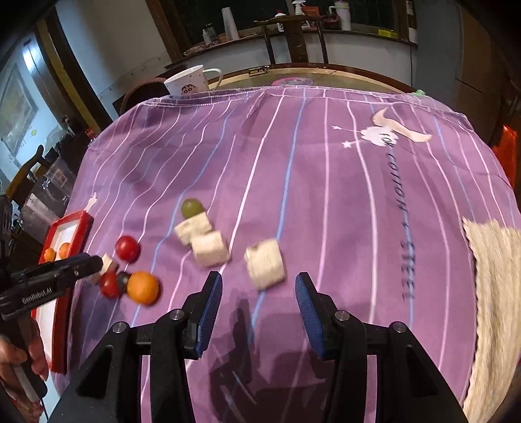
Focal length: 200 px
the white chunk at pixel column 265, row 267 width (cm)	2.8
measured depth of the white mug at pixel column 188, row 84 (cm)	34.7
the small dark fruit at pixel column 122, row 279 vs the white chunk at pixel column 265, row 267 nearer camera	white chunk
